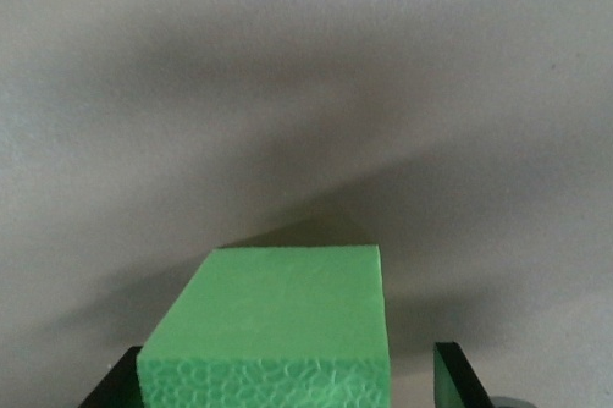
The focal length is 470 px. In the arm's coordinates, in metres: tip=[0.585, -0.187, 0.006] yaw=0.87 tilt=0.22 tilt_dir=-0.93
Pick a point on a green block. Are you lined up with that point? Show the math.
Green block: pixel (264, 370)
Where the gripper would land: (300, 325)
Gap right in the picture ≈ -0.002 m
Gap up in the picture ≈ 0.031 m (as if seen from straight overhead; perspective puts the point's pixel below the landing spot)
Picture right, in the arm's axes = (cos(yaw), sin(yaw)) = (cos(0.87), sin(0.87)) = (0.645, 0.764)
Picture up, in the arm's axes = (-sin(yaw), cos(yaw)) = (-0.764, 0.645)
Move = gap right · picture right + gap up · picture up = -0.002 · (0.645, 0.764) + 0.031 · (-0.764, 0.645) = (-0.025, 0.018) m
New position = tip + move = (0.585, -0.187) + (-0.025, 0.018) = (0.560, -0.169) m
Distance to move = √((-0.025)² + 0.018²) = 0.031 m
Lined up (within 0.02 m)? 0.031 ≥ 0.02, so no
